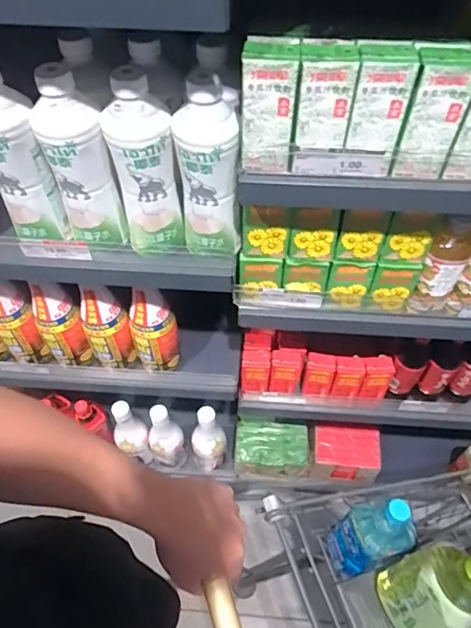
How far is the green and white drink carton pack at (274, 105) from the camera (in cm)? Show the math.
Edges: (270, 37), (270, 173)
Physical size ≈ 14.8 cm
Size in the image = 173 - 37 = 136 px
Focal length ≈ 480 px
Distance = focal length × physical size / size in the image = 480 × 14.8 / 136 = 52.2 cm
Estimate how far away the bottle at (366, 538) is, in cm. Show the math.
Edges: (327, 552), (413, 517)
Physical size ≈ 13.6 cm
Size in the image = √((413 - 327)² + (552 - 517)²) = 93 px
Distance = focal length × physical size / size in the image = 480 × 13.6 / 93 = 70.2 cm
